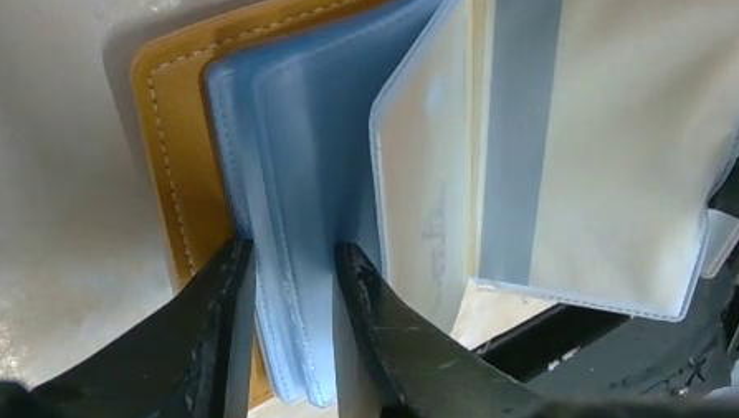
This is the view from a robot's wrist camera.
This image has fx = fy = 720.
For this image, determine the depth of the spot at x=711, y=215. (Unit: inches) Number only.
6.7
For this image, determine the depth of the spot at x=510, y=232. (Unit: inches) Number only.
7.2
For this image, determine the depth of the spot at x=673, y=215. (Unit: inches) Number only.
6.7
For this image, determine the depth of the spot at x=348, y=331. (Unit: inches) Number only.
4.7
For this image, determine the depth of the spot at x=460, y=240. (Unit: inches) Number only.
7.1
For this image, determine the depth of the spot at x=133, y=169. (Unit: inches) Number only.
4.9
